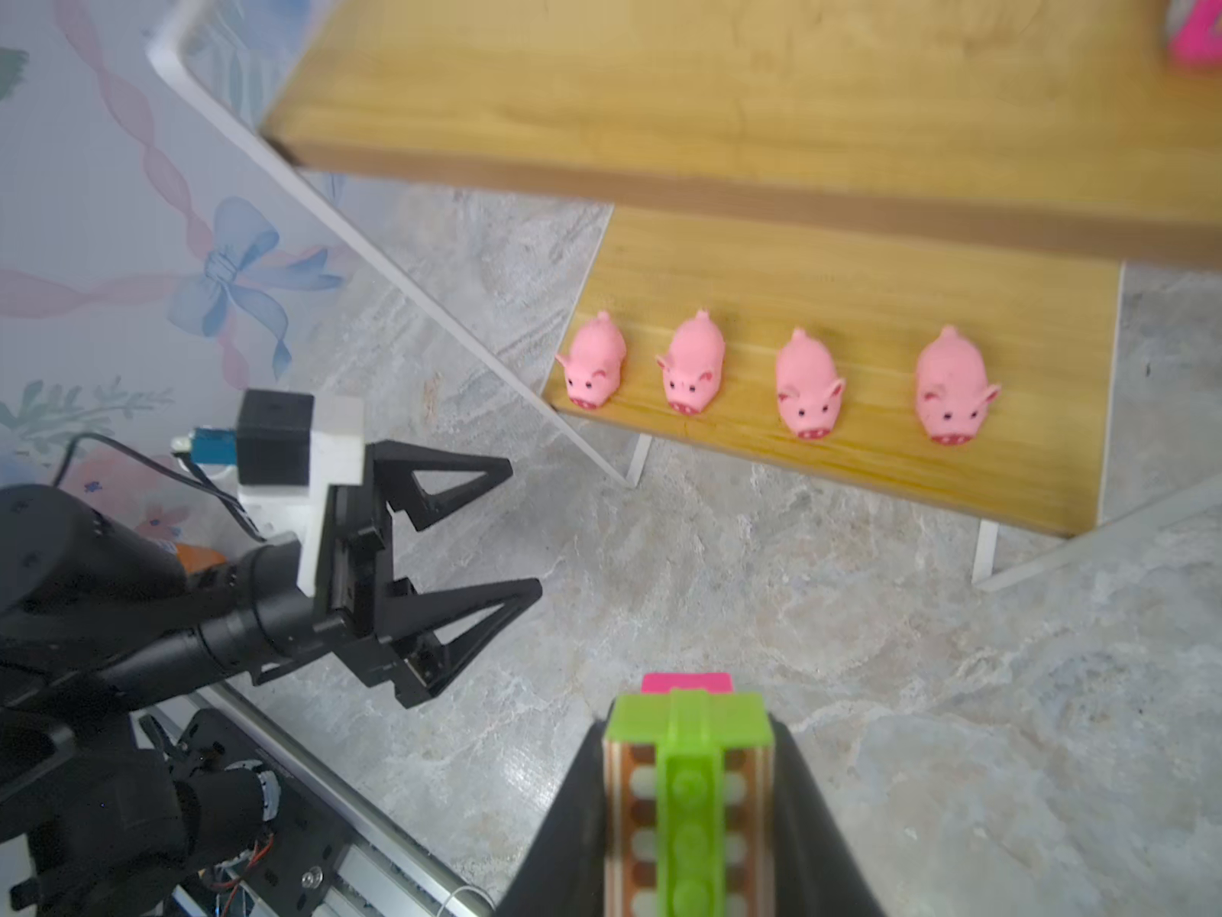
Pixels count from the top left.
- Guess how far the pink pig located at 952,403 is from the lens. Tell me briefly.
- About 9.1 in.
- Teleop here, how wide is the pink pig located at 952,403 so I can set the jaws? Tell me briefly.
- Somewhere near 1.5 in.
